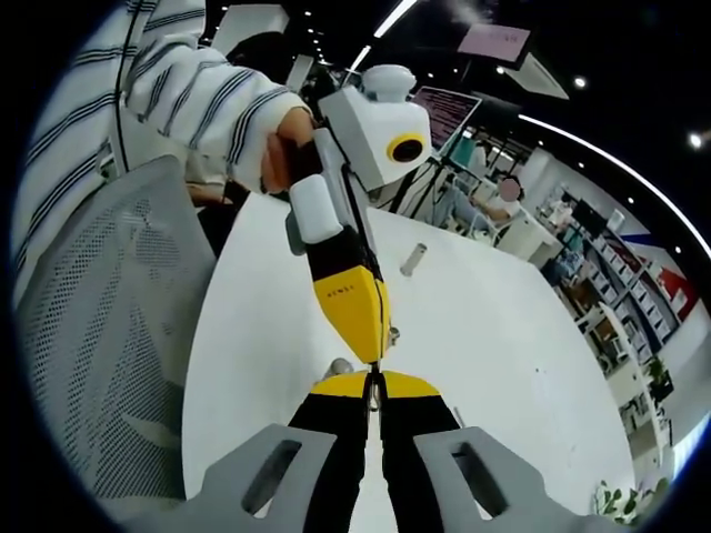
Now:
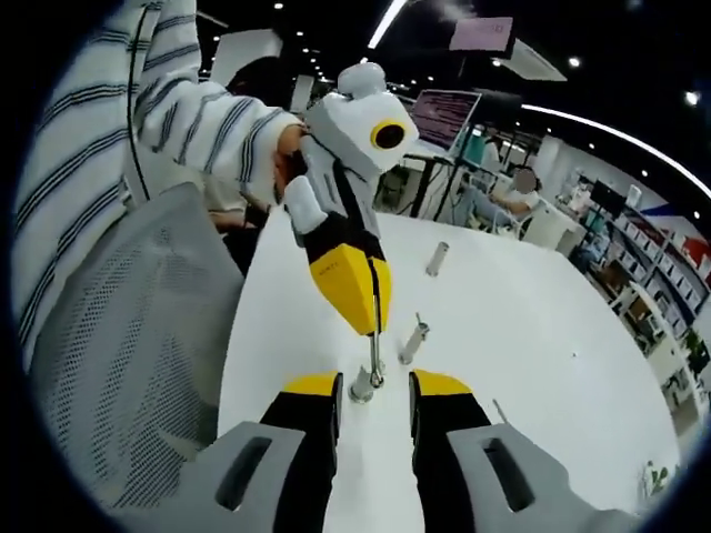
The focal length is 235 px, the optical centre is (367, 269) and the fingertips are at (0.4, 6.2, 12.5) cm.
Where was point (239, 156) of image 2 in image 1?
[230, 132]
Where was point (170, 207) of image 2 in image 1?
[149, 179]
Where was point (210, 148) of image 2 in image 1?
[199, 120]
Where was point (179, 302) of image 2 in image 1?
[149, 279]
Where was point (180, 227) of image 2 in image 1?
[158, 200]
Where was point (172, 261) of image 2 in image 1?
[146, 235]
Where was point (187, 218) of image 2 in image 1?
[165, 192]
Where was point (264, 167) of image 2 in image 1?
[256, 148]
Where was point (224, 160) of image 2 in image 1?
[213, 135]
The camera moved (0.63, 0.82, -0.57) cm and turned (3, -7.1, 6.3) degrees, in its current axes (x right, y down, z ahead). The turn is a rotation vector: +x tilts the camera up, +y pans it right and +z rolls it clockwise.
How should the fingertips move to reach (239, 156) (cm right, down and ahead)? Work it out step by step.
Match in image 1: (230, 132)
Lens distortion: too large to triangulate
Depth by eye ≈ 19.1 cm
Right of the camera ≈ -12.9 cm
Down from the camera ≈ -11.4 cm
From the fingertips = (right, down, depth) - fingertips = (-12.9, -11.4, 19.1) - (0.4, 6.2, 12.5) = (-13.3, -17.6, 6.6) cm
Between the fingers? no
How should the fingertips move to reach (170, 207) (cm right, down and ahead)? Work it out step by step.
Match in image 1: (149, 179)
Lens distortion: too large to triangulate
Depth by eye ≈ 18.5 cm
Right of the camera ≈ -21.9 cm
Down from the camera ≈ -6.9 cm
From the fingertips = (right, down, depth) - fingertips = (-21.9, -6.9, 18.5) - (0.4, 6.2, 12.5) = (-22.3, -13.1, 6.0) cm
Between the fingers? no
